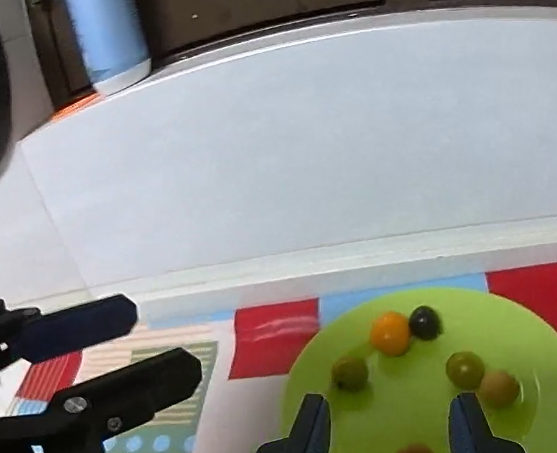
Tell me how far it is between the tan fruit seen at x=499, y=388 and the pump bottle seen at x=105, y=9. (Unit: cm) roughly 43.8cm
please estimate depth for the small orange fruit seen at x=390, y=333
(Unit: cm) roughly 32.4cm
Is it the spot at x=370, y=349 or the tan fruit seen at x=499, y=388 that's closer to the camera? the tan fruit seen at x=499, y=388
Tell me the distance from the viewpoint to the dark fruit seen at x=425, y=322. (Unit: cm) roughly 32.5cm
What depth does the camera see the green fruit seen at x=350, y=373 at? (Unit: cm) roughly 30.4cm
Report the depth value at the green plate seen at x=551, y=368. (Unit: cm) roughly 25.4cm
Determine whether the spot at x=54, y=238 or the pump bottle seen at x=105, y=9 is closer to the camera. the pump bottle seen at x=105, y=9
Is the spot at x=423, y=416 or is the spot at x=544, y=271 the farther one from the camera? the spot at x=544, y=271
